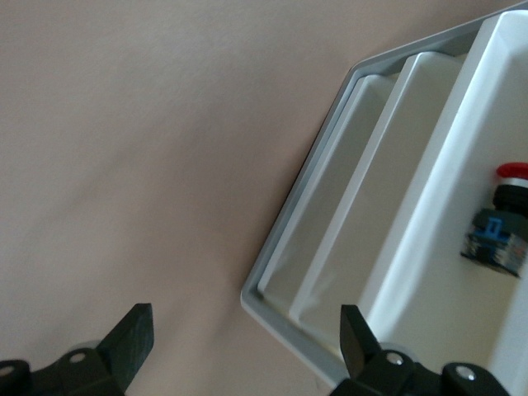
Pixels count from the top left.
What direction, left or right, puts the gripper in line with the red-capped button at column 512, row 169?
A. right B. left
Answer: A
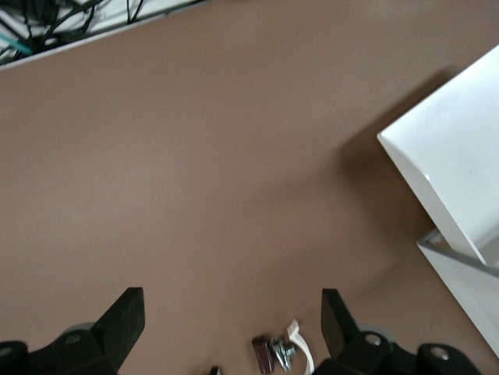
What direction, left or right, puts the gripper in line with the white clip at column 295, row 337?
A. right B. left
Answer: A
